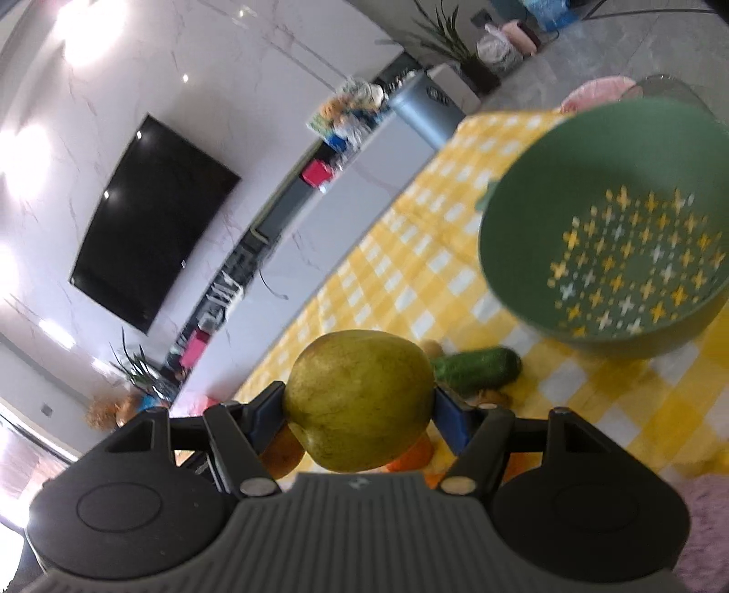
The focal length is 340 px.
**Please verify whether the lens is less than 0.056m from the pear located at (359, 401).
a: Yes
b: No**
b

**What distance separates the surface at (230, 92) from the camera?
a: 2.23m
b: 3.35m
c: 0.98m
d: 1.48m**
d

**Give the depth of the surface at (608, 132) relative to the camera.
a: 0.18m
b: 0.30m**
a

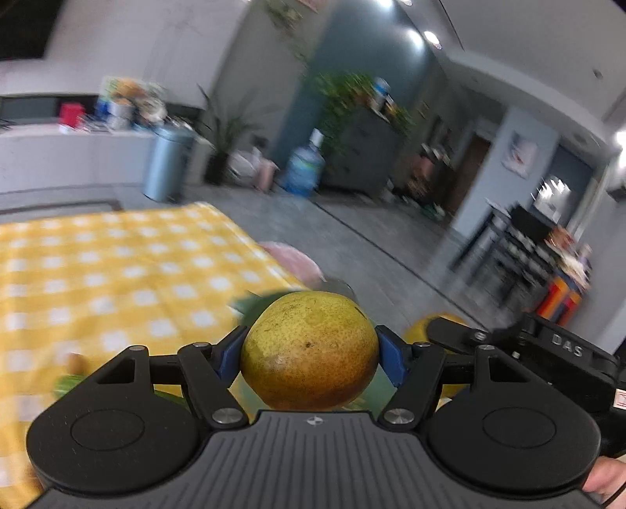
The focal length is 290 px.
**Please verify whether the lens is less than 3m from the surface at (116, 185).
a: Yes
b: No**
a

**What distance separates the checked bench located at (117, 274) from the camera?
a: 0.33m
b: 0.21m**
a

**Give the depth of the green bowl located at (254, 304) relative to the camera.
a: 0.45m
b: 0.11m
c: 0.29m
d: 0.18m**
c

